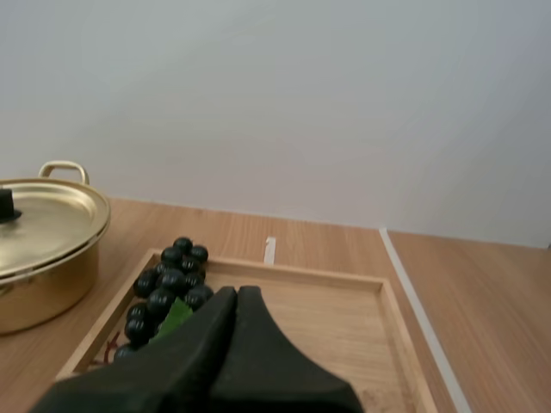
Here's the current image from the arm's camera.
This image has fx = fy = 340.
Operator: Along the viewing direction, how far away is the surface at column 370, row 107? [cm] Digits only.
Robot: 42.5
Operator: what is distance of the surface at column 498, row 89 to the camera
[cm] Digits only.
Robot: 40.9
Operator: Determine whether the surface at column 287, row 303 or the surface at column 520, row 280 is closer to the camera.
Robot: surface at column 287, row 303
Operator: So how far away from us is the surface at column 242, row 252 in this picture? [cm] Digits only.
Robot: 41.3
